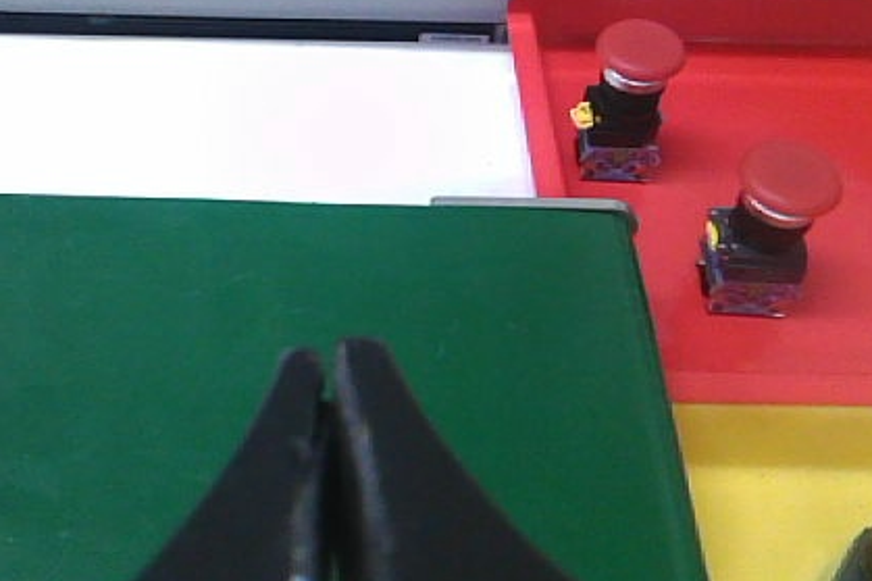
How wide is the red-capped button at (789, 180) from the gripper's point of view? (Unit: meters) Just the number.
0.037
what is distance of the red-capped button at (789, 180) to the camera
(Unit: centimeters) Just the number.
39.5
